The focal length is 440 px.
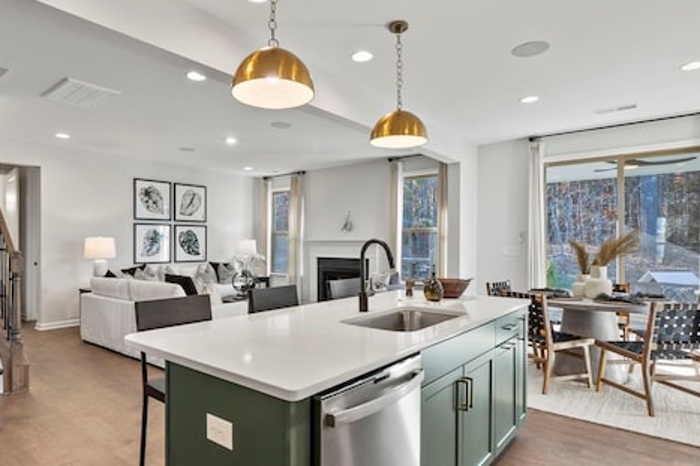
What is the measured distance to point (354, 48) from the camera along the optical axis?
133 inches

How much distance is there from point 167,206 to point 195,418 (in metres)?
7.09

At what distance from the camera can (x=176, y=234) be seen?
7861mm

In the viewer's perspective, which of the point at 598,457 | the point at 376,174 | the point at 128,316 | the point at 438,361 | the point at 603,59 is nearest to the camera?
the point at 438,361

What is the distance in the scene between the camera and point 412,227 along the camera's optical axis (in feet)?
23.9

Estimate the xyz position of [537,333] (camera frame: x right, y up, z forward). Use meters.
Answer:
(1.61, -0.89, 4.02)

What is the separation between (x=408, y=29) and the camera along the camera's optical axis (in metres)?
3.13

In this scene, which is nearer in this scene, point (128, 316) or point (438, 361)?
point (438, 361)

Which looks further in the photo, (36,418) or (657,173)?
(657,173)

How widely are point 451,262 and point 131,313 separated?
164 inches

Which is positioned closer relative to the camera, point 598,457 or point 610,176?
point 598,457

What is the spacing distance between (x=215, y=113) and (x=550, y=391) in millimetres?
4265

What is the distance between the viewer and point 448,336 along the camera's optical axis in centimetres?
186

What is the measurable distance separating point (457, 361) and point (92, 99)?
4126mm

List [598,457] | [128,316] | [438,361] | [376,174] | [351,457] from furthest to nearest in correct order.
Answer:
[376,174] > [128,316] > [598,457] > [438,361] > [351,457]

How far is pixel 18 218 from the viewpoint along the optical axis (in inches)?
258

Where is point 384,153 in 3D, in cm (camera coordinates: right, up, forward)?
(50, 122, 709)

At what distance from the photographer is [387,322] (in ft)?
8.46

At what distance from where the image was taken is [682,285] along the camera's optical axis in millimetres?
5408

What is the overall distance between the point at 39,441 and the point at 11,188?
5690mm

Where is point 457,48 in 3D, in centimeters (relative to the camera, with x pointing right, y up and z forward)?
(78, 136, 347)

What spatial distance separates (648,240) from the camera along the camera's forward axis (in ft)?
18.4

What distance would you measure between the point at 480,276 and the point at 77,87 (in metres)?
5.47
